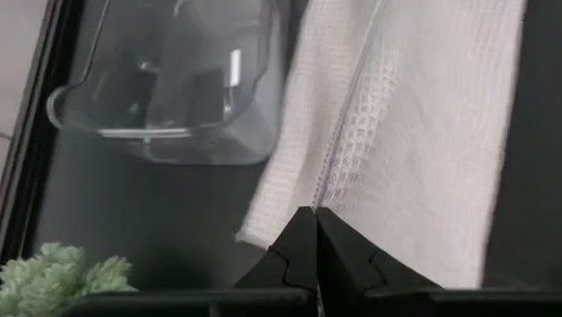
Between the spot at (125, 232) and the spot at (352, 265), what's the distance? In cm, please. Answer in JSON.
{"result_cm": 30.5}
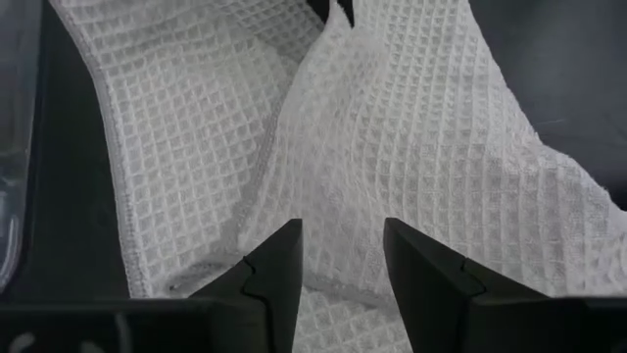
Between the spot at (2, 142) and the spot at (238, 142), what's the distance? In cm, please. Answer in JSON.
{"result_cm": 12.0}
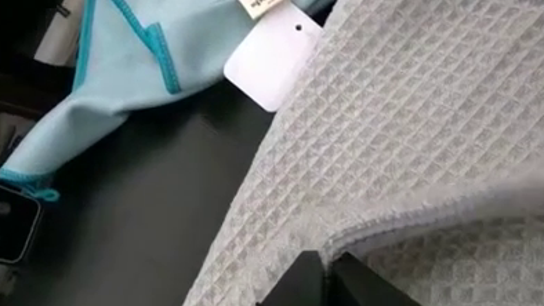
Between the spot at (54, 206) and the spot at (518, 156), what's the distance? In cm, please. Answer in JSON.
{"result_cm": 26.7}
